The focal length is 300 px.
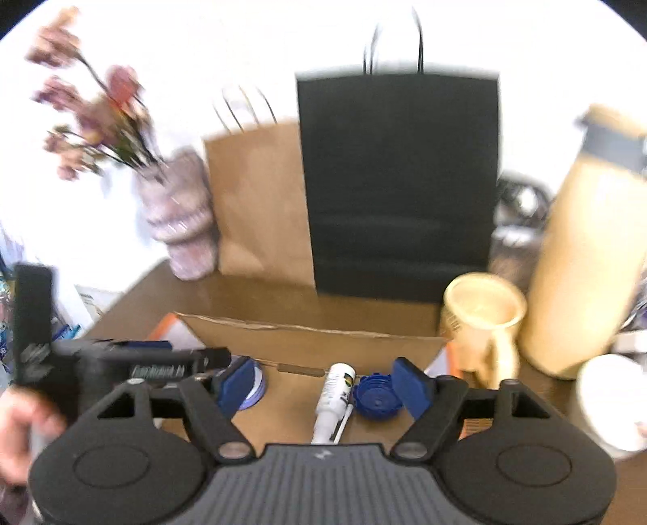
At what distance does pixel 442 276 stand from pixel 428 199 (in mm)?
112

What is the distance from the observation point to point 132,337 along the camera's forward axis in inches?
16.95

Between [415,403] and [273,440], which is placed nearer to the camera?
[415,403]

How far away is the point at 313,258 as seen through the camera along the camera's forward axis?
452mm

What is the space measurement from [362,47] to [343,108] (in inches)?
5.64

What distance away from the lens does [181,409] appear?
0.079 m

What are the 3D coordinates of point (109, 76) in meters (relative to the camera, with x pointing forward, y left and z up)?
(0.253, 0.301, 0.301)

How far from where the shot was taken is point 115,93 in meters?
0.272

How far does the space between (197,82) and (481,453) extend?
0.617 metres

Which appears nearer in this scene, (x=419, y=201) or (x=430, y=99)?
(x=430, y=99)

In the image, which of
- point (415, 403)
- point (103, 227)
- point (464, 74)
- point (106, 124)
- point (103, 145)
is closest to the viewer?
point (415, 403)

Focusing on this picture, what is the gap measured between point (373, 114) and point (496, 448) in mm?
353

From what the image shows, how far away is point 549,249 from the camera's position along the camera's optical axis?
10.27 inches

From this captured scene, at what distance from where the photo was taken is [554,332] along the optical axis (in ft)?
0.871

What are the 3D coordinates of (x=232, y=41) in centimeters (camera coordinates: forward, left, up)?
(35.9, 15.6, 42.3)

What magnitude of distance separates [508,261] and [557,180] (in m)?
0.184

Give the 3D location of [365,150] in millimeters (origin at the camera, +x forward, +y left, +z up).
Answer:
(337, -50, 172)

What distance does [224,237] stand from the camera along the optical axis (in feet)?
1.789

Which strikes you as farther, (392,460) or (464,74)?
(464,74)

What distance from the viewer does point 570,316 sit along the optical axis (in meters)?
0.242

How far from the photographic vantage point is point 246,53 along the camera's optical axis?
1.216ft

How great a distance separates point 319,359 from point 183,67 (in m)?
0.566

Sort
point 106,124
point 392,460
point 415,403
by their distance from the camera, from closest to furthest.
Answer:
point 392,460, point 415,403, point 106,124
